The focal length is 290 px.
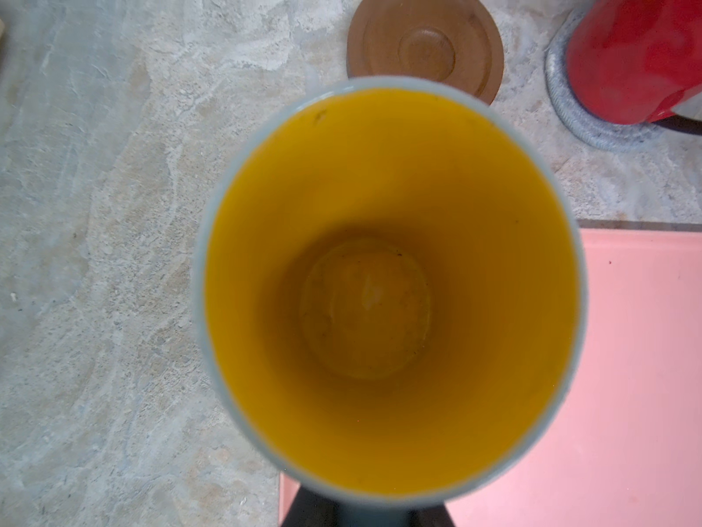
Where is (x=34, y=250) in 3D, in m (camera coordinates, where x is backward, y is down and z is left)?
(-0.188, -0.008, 0.194)

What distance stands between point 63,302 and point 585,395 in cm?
33.7

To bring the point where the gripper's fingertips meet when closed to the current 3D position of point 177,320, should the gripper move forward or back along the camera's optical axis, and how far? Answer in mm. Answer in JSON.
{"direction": "forward", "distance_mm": 94}

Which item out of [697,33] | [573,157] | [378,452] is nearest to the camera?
[378,452]

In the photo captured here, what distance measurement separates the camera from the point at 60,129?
0.20 meters

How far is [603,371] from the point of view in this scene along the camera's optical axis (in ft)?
0.62

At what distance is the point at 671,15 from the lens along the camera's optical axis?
0.504 ft

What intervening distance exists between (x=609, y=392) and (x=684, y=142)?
18.8 cm

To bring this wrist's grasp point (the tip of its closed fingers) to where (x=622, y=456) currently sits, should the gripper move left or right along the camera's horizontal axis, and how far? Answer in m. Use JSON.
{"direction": "right", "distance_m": 0.178}

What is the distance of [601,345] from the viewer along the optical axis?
0.19 meters

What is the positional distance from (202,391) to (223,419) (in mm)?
20

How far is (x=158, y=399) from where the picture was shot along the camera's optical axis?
178 mm

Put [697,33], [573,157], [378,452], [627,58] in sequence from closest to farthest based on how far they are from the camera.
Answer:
[378,452] → [697,33] → [627,58] → [573,157]

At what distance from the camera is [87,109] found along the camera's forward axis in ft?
0.66

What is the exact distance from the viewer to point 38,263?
18.7 cm

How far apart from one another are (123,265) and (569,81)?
12.70 inches

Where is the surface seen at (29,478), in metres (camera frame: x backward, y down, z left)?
(-0.169, 0.116, 0.186)

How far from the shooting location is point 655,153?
21.8cm

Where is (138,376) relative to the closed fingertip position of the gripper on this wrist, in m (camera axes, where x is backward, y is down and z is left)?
(-0.089, 0.008, 0.131)

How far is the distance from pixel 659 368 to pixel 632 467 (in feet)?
0.21

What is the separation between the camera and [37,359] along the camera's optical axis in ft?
0.59

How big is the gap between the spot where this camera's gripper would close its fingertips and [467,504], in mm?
139

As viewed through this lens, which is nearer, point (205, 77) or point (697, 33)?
point (697, 33)

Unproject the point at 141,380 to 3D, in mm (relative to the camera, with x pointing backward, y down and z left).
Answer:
(-180, 66, 126)

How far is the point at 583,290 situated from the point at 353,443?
0.192 ft

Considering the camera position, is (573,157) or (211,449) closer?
(211,449)
